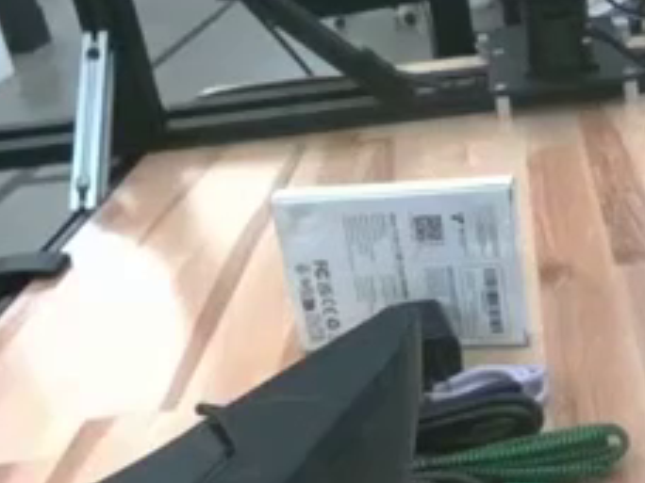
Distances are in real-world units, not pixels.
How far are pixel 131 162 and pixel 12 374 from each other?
0.314 m

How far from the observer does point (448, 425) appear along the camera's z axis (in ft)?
1.249

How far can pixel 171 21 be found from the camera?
3.675m

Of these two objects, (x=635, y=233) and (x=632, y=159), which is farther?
(x=632, y=159)

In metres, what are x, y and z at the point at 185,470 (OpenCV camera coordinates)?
(-0.009, 0.016, 0.071)

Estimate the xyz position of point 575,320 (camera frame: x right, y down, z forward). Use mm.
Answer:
(128, 41, 457)

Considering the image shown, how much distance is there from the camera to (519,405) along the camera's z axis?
1.245ft

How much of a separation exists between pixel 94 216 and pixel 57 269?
0.290 ft

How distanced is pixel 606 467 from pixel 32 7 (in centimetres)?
461.3

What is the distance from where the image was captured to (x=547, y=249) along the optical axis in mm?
531

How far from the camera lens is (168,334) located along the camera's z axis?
539mm

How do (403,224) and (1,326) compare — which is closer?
(403,224)

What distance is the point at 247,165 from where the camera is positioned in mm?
766

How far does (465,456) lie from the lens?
0.363m

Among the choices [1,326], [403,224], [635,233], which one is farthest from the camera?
[1,326]

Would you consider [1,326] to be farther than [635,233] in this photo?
Yes

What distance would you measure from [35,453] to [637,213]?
34.9cm

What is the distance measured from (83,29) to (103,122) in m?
0.084

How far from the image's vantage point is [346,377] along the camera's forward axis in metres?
0.087

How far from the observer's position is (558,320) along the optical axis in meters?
0.460

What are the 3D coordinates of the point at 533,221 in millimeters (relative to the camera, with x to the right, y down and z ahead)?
(132, -12, 565)

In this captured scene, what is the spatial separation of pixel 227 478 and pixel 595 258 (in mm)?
468

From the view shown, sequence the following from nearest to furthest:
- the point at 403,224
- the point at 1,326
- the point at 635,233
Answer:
the point at 403,224
the point at 635,233
the point at 1,326
